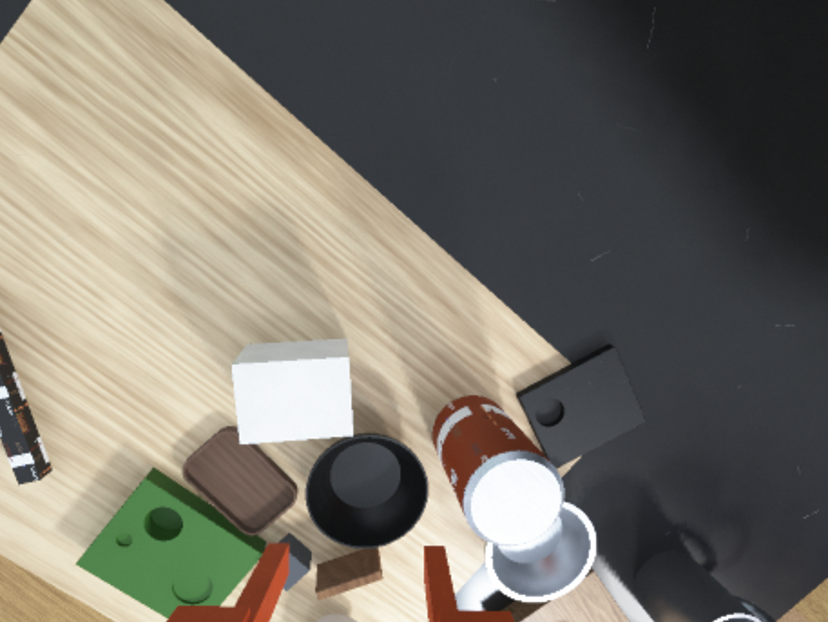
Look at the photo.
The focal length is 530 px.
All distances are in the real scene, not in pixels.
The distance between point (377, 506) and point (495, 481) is 6 inches.
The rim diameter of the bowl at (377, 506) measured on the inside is 4 inches.
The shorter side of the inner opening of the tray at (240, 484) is 2 inches.
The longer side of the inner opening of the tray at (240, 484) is 3 inches.
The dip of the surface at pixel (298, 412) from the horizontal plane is 0 degrees.
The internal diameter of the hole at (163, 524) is 1 inch.
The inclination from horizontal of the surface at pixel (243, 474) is 0 degrees.
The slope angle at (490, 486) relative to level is 1 degree.
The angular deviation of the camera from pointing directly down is 12 degrees.
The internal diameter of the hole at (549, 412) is 1 inch.
